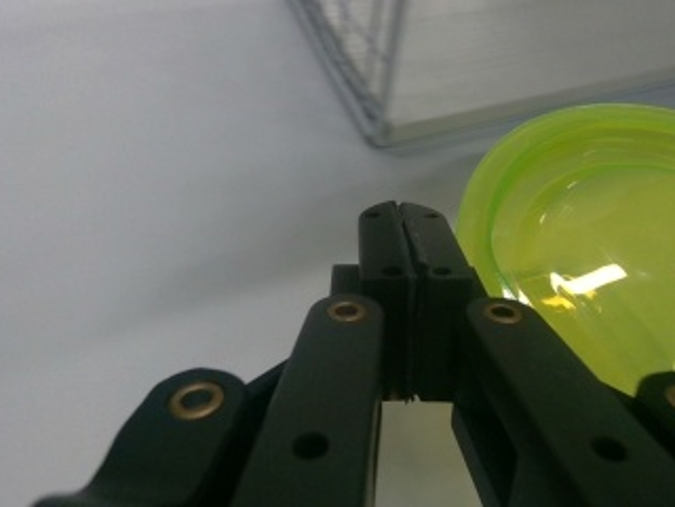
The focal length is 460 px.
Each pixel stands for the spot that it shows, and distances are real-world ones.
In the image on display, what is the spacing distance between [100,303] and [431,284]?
4.51 inches

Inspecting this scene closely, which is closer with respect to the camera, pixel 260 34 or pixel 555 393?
pixel 555 393

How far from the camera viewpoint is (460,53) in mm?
207

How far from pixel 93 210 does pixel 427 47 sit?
0.511 ft

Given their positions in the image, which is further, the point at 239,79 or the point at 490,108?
the point at 239,79

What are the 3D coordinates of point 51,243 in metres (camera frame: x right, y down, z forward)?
(-0.097, -0.003, 0.161)

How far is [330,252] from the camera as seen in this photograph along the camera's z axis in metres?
0.17

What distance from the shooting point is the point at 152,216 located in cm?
16.9

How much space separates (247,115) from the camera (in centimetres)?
20.1

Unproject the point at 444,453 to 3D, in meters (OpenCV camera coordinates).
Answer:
(0.031, 0.058, 0.130)

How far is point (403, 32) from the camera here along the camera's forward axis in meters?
0.21

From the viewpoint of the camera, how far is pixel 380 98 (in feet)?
0.62

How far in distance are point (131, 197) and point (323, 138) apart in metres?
0.08

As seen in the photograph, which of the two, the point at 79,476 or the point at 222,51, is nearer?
the point at 79,476

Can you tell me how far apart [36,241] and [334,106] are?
127 millimetres

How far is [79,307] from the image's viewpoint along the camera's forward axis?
149mm

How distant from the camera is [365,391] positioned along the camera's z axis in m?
0.06

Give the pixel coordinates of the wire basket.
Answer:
(363, 64)
